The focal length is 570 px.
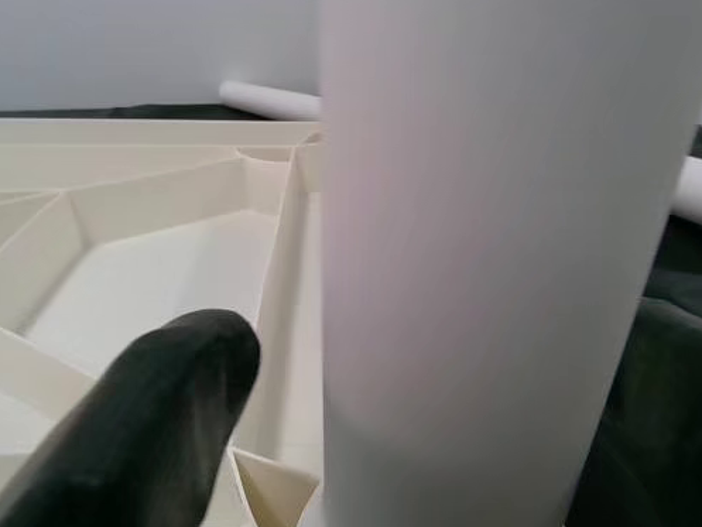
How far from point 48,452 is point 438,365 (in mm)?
42

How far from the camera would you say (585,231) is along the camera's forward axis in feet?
0.182

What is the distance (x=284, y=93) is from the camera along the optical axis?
1.438ft

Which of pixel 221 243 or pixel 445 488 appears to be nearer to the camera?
pixel 445 488

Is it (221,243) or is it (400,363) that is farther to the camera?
(221,243)

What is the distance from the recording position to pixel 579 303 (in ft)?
0.194

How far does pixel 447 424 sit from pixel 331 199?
1.16 inches

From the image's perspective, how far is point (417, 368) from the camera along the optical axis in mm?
64

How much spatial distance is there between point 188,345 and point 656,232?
60 mm

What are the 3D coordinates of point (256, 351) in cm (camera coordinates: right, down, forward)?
(-1.6, 1.5, 9.6)

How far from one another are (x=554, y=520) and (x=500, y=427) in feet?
0.075

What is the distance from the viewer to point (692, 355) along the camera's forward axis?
7.1 centimetres

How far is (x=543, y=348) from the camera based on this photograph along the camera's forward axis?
0.201 feet

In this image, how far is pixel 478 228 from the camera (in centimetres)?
5.6

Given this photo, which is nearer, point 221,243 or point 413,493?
point 413,493

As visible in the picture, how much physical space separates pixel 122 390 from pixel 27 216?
0.250 metres

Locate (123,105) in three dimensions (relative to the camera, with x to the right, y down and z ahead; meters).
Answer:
(-0.165, -0.115, 0.423)

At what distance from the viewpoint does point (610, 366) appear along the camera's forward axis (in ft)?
0.216

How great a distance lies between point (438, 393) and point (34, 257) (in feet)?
0.810

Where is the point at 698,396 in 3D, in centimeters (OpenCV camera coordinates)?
(4.3, 1.6, 6.8)

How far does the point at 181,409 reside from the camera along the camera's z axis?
6.9 cm
